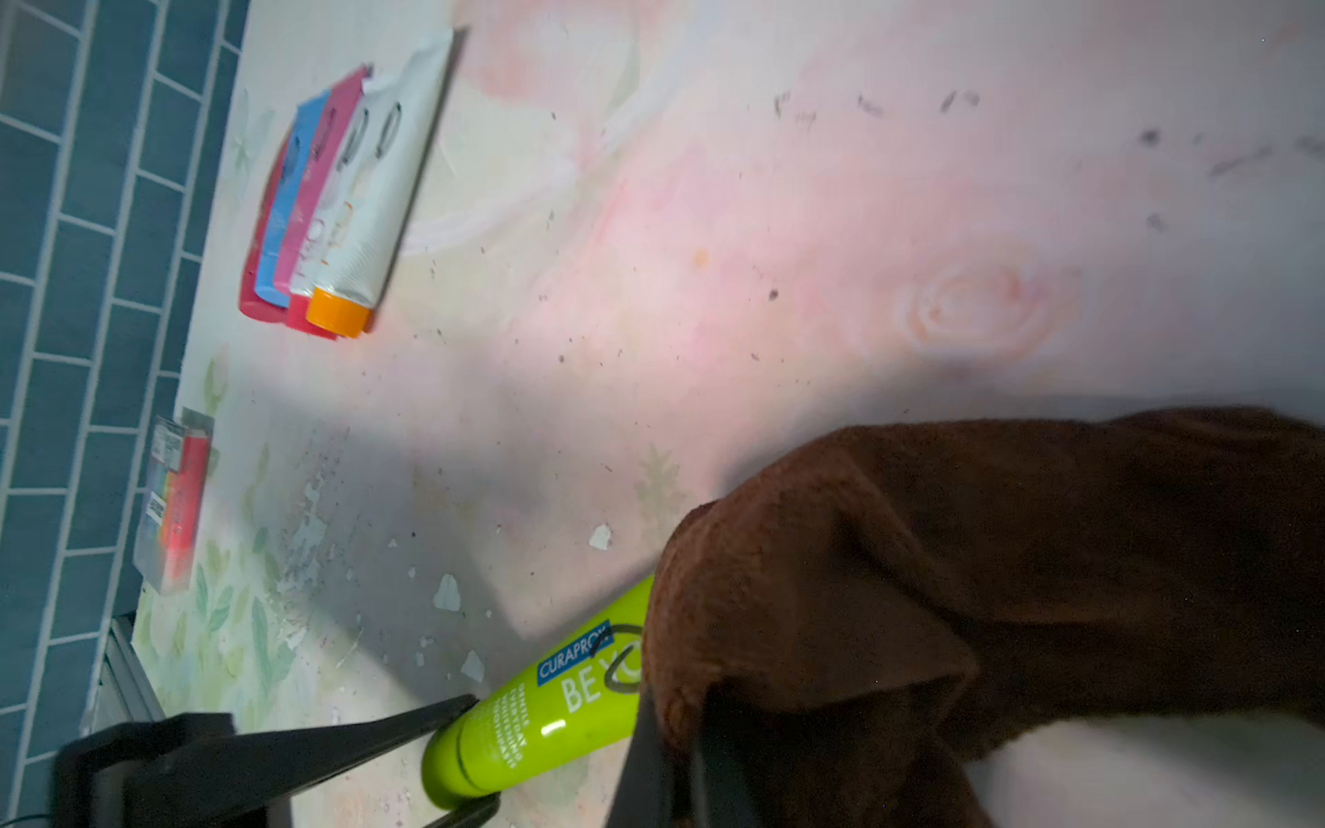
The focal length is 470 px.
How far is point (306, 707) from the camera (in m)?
0.291
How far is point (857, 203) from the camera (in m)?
0.145
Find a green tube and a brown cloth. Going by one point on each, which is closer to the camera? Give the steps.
Green tube: pixel (568, 708), depth ≈ 13.7 cm
Brown cloth: pixel (987, 579), depth ≈ 9.6 cm
Compare the depths: 9.6 < 13.7
Answer: brown cloth
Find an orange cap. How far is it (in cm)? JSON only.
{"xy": [337, 314], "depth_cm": 26.9}
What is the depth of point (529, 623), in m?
0.200
